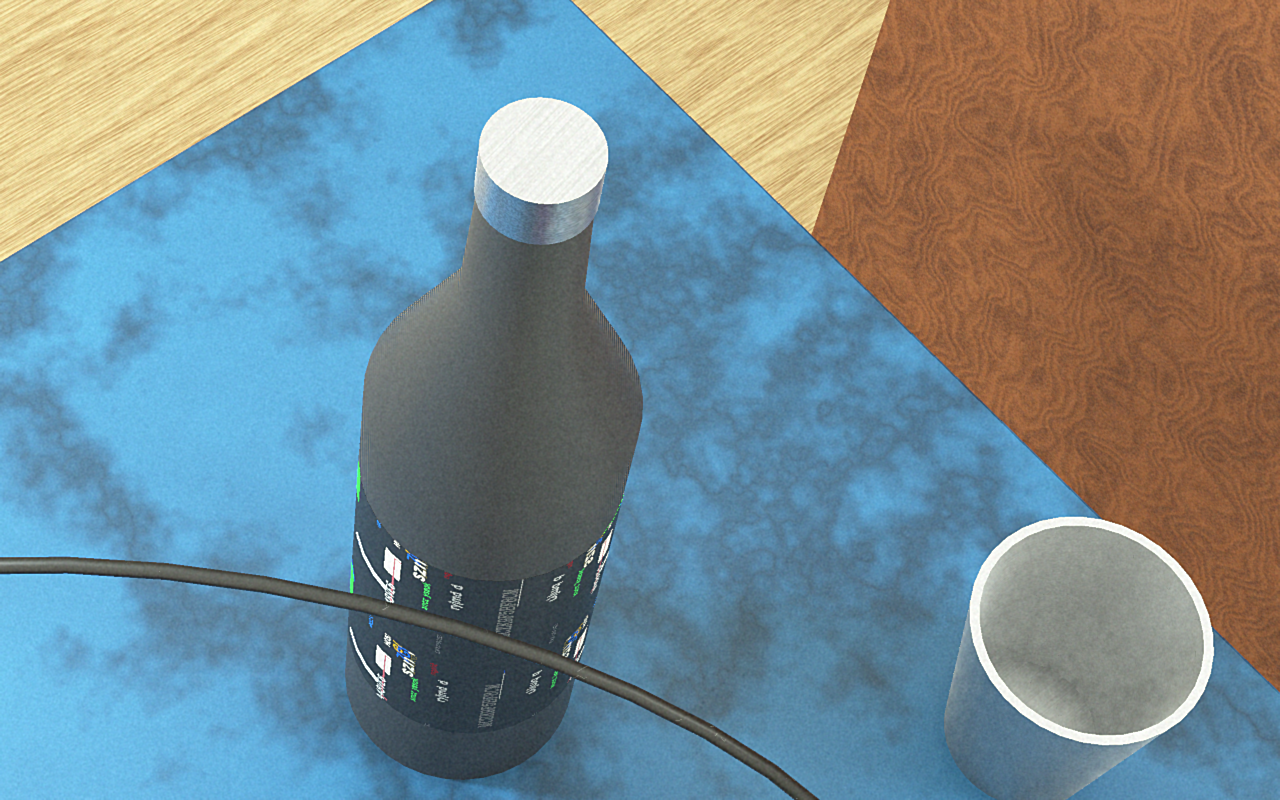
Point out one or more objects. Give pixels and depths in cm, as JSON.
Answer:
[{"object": "bottle", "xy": [493, 462], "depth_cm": 65.0}]

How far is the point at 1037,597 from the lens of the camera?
32.82 inches

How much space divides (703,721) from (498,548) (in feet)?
0.235

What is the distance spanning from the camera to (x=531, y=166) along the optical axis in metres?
0.579

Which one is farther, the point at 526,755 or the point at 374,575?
the point at 526,755

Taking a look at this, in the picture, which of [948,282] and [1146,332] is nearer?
[1146,332]

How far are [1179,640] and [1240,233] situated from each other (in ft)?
1.589

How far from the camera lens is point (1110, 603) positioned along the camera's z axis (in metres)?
0.827

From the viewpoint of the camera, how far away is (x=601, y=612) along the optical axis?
85.9 centimetres

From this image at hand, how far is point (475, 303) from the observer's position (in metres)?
0.621

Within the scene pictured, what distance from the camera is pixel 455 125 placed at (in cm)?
95.2

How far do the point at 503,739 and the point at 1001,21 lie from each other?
0.625m

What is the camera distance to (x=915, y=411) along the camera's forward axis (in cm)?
91.5

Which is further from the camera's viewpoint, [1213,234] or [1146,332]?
[1146,332]

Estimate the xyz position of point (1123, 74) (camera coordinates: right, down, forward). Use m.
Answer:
(0.239, -0.161, 1.244)

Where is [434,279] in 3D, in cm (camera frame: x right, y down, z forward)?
(-7.5, -4.4, 91.7)

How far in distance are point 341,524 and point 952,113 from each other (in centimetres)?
61.1

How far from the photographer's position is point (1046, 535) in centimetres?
80.3
